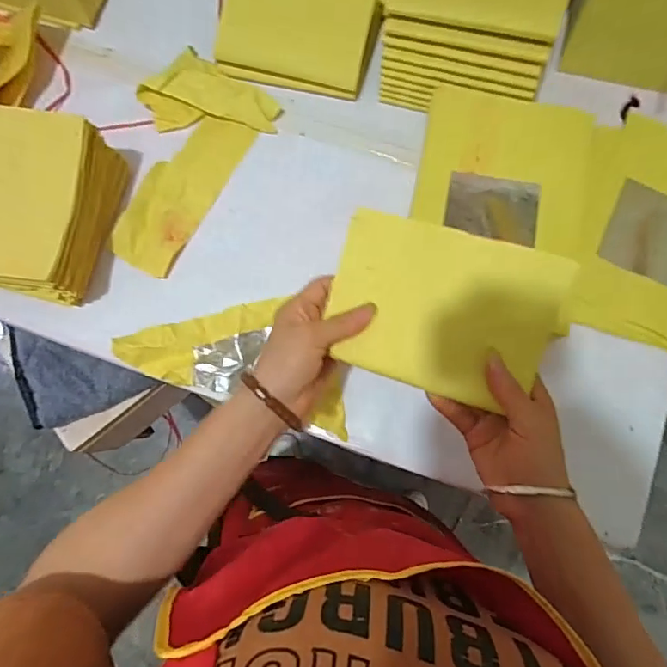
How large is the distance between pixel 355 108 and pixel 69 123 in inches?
11.69

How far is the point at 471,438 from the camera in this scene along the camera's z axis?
378 mm

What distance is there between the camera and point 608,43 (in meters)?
0.534

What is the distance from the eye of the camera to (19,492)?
1.374 metres

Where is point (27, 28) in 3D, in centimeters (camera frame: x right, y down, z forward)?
(-33.5, -33.3, 55.2)

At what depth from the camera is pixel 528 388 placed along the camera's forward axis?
357 millimetres

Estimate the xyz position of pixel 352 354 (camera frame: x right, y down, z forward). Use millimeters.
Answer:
(15, 16, 379)

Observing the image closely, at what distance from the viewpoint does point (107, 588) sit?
11.89 inches

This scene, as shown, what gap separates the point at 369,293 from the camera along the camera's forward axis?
0.380 metres

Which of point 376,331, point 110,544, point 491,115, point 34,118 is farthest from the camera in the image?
point 491,115

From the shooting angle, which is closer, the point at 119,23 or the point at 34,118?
the point at 34,118

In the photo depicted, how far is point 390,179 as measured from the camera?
0.536 metres

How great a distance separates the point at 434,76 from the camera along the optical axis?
521mm

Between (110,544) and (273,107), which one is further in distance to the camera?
(273,107)

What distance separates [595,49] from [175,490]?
23.75 inches

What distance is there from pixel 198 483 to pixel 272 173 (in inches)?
13.94

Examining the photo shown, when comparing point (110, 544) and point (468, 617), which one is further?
point (110, 544)

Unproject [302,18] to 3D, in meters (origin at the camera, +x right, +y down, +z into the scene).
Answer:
(-0.037, -0.373, 0.598)

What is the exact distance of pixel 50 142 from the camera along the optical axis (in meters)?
0.447

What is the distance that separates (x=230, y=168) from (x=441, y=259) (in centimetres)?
30.2

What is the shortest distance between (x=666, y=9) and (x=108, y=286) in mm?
616

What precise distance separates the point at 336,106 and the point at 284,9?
13.6 cm

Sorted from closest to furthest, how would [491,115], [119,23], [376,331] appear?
[376,331] < [491,115] < [119,23]
